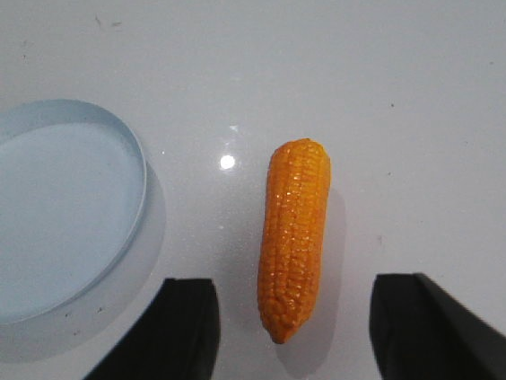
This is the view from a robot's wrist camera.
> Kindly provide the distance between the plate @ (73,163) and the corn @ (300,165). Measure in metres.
Estimated: 0.197 m.
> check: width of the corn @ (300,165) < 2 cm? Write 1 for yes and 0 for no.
0
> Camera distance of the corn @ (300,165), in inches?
Close to 11.6 in.
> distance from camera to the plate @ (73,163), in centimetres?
About 36.5 cm.
